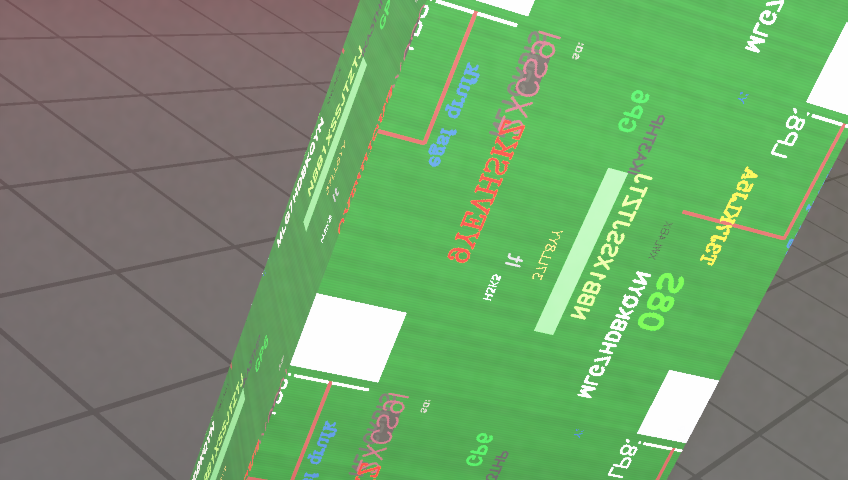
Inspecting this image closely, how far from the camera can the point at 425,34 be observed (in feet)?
0.749

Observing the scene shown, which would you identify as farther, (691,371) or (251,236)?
(251,236)

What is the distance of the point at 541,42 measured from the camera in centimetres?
23.3

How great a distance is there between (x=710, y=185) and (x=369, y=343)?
71mm

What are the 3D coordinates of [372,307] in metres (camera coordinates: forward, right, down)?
(0.252, -0.010, 0.013)

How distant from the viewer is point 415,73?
231mm

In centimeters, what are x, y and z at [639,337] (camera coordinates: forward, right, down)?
(26.8, 4.3, 1.9)

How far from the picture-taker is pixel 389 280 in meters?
0.250

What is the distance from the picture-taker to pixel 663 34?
23.8 cm

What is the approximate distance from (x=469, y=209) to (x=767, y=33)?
0.062 meters

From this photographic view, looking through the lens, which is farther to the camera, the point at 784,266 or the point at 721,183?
the point at 784,266

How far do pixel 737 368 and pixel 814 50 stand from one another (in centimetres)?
28.7

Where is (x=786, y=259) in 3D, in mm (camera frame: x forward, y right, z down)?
(654, 176, 9)

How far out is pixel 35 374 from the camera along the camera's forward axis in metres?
0.350

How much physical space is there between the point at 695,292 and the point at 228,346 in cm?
17.3

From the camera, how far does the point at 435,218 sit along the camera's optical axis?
246 mm

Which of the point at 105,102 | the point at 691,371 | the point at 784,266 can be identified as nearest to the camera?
the point at 691,371

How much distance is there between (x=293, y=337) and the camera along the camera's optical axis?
0.256 meters

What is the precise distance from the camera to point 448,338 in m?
0.259

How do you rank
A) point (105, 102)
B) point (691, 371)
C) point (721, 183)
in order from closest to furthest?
point (721, 183)
point (691, 371)
point (105, 102)

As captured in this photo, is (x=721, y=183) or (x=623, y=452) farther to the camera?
(x=623, y=452)

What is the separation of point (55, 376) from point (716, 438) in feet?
0.736
